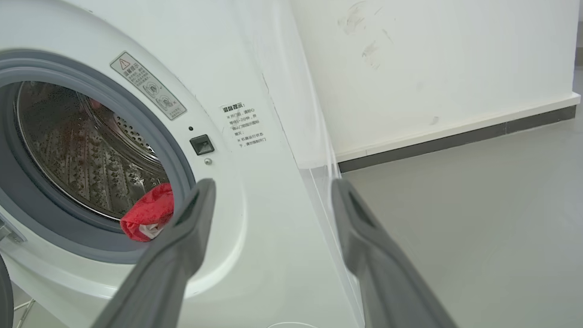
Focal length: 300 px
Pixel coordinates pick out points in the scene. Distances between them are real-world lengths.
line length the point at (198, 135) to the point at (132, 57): 4.0 inches
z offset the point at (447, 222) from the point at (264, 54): 17.7 inches
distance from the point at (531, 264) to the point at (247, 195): 23.6 inches
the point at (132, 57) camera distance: 11.1 inches
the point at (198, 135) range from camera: 12.9 inches
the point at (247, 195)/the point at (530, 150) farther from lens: The point at (530, 150)
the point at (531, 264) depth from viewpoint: 23.3 inches
